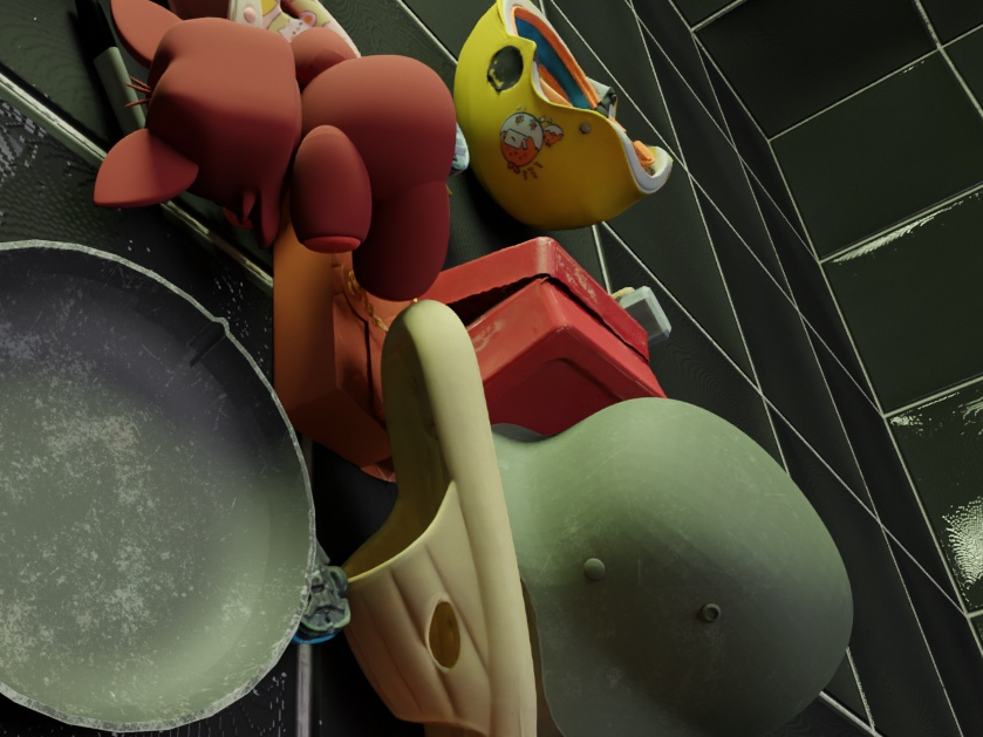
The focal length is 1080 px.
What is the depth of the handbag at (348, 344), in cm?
66.5
